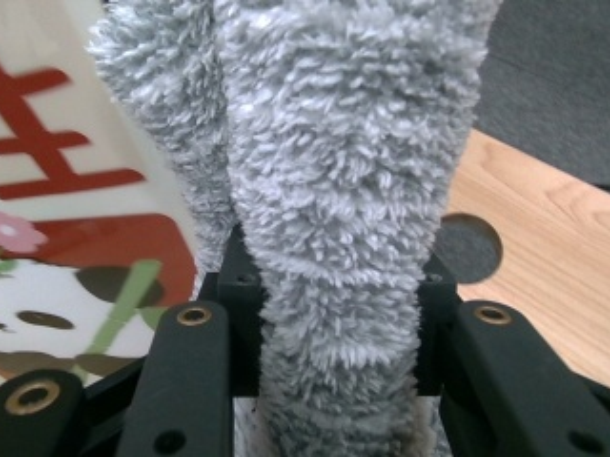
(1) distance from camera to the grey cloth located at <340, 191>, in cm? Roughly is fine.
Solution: About 7cm from the camera.
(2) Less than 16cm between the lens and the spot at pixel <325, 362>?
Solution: yep
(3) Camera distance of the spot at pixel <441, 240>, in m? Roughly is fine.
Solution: The depth is 0.28m.
